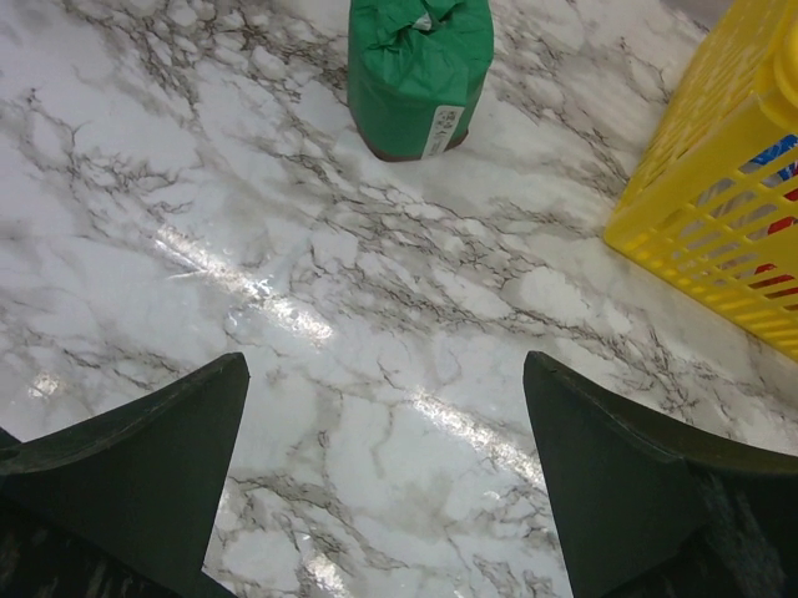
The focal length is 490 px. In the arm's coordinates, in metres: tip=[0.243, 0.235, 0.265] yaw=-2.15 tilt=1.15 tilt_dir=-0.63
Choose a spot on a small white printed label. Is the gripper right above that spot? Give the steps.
Small white printed label: pixel (447, 115)
Going straight down, the gripper lands at: (359, 412)
Gap right in the image ≈ 0.058 m
Gap up in the image ≈ 0.206 m
Image right, in the arm's axes = (cos(yaw), sin(yaw)) = (cos(-2.15), sin(-2.15)) = (-0.547, -0.837)
Image up, in the arm's axes = (-sin(yaw), cos(yaw)) = (0.837, -0.547)
Move = gap right × image right + gap up × image up = 0.058 × (-0.547, -0.837) + 0.206 × (0.837, -0.547) = (0.141, -0.161) m
Target = tip + move = (0.243, 0.235) + (0.141, -0.161) = (0.384, 0.074) m
Length of the move = √(0.141² + (-0.161)²) = 0.214 m
Lined up (within 0.02 m)? 0.214 ≥ 0.02, so no
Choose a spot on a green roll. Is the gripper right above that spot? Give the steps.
Green roll: pixel (419, 52)
Going straight down, the gripper lands at: (359, 412)
Gap right in the image ≈ 0.033 m
Gap up in the image ≈ 0.229 m
Image right, in the arm's axes = (cos(yaw), sin(yaw)) = (cos(-2.15), sin(-2.15)) = (-0.547, -0.837)
Image up, in the arm's axes = (-sin(yaw), cos(yaw)) = (0.837, -0.547)
Move = gap right × image right + gap up × image up = 0.033 × (-0.547, -0.837) + 0.229 × (0.837, -0.547) = (0.174, -0.153) m
Target = tip + move = (0.243, 0.235) + (0.174, -0.153) = (0.417, 0.082) m
Length of the move = √(0.174² + (-0.153)²) = 0.232 m
Lined up (within 0.02 m)? 0.232 ≥ 0.02, so no
